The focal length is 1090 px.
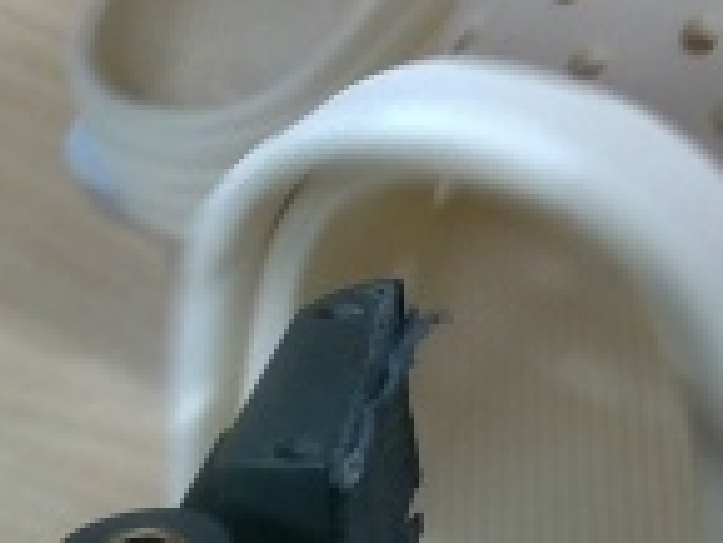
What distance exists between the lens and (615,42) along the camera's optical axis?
0.594 ft

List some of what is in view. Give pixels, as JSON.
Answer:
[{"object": "clog", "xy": [545, 510]}]

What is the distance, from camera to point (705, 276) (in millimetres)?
114

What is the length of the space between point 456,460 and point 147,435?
4.25 inches

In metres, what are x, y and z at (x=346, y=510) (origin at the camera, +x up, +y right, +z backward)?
(-0.016, -0.001, -0.072)

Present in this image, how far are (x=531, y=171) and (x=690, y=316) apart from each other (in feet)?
0.077

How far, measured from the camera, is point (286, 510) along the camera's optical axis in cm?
7.3

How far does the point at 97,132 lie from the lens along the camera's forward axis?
245 millimetres

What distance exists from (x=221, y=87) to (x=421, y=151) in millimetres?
145

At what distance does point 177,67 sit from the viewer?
10.44 inches

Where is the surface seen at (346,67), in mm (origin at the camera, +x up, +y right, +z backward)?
(42, -2, -228)

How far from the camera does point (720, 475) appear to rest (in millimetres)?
116

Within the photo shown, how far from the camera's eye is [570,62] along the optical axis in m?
0.183

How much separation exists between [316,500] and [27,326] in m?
0.231

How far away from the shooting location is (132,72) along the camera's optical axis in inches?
10.09
